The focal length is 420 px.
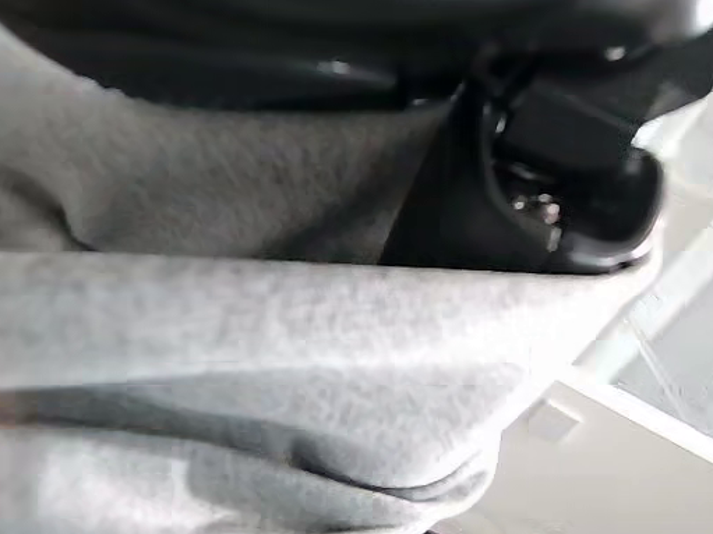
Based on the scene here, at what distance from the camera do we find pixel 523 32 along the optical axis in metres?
0.053

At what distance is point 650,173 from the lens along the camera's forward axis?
0.203 ft

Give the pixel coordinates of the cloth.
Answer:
(253, 356)

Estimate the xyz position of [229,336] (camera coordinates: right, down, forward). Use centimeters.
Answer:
(-1.8, 1.0, 6.0)

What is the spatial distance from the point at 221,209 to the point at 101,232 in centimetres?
2.3

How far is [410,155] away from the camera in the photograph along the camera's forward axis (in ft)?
0.230

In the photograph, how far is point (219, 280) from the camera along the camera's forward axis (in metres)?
0.062

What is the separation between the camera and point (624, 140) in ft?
0.196

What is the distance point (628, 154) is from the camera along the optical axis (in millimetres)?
61

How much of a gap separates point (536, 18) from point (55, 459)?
0.089 m

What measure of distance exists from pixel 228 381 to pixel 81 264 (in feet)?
0.085

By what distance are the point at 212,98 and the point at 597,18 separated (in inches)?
2.08

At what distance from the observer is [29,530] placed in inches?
2.40

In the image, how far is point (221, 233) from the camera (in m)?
0.076

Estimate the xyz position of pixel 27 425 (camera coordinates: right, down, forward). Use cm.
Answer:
(-5.1, 2.5, 6.6)
